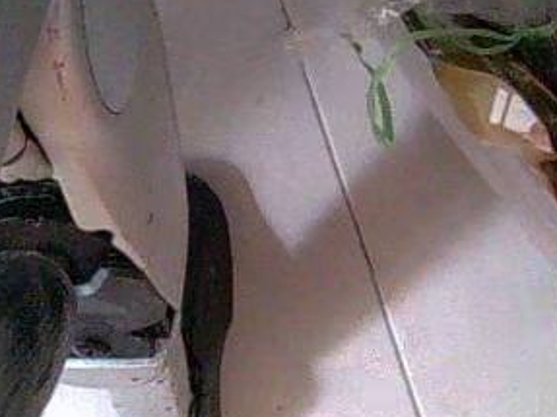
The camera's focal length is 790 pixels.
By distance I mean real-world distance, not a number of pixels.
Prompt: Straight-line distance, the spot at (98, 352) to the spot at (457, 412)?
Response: 30.5 cm

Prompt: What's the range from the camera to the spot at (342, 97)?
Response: 57.6 cm

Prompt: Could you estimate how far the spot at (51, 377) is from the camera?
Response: 9.8 cm

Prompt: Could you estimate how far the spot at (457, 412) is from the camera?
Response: 53.7 cm

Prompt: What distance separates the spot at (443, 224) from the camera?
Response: 55.4 cm

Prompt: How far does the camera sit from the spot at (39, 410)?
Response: 9.4 cm

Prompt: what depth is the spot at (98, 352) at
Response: 31.6 cm

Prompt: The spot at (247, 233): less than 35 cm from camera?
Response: no

